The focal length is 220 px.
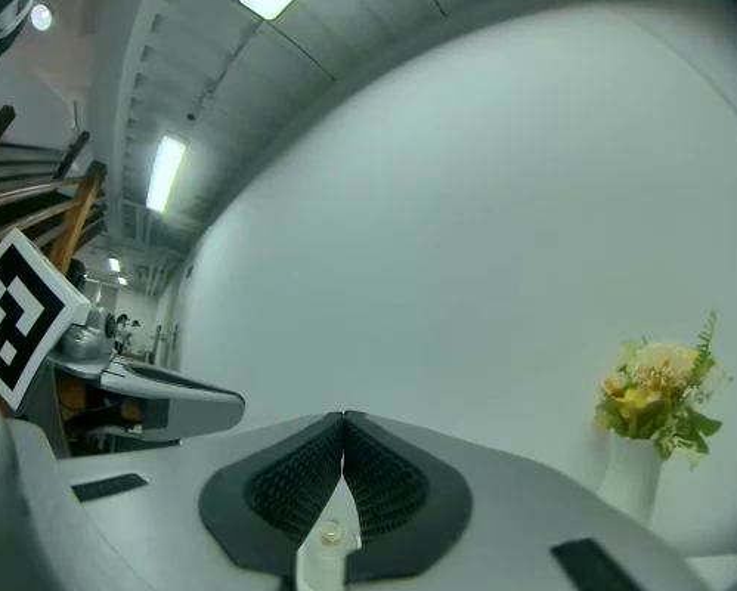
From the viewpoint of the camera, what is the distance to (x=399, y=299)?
1.528ft

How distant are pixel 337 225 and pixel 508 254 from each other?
18.29 inches

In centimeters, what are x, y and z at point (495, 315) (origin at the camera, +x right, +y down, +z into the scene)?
(21.3, 3.3, 34.9)

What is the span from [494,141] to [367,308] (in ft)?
1.568

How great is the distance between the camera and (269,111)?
117.0 centimetres

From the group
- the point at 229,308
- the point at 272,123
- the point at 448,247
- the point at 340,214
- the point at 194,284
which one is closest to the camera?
the point at 448,247

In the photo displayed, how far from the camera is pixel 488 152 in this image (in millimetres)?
409

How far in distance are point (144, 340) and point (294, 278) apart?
604.6 cm

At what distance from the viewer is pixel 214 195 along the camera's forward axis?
1.978m

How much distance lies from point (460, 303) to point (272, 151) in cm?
154.0

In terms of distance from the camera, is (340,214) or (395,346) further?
(340,214)

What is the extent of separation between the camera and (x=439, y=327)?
40.3cm

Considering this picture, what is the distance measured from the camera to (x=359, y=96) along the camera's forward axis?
0.778 meters

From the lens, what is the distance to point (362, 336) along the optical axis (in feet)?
1.639

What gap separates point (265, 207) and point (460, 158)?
956 millimetres

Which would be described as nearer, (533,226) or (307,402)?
(533,226)

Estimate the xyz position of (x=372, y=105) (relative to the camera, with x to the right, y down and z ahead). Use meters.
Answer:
(0.032, -0.727, 0.701)

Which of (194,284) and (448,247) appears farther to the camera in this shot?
(194,284)

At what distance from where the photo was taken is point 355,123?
0.735 m

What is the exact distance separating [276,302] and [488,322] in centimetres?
65.7

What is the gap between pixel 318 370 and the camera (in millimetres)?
554

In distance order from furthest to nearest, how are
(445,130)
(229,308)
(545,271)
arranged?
(229,308) → (445,130) → (545,271)

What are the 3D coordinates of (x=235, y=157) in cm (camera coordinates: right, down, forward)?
(-111.8, -119.7, 152.4)
